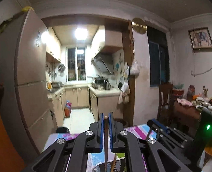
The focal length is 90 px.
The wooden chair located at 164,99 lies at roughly 5.5 ft from the camera.
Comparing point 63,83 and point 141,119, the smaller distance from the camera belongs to point 141,119.
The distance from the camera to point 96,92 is 5.8 ft.
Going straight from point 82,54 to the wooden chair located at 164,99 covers 10.3 ft.
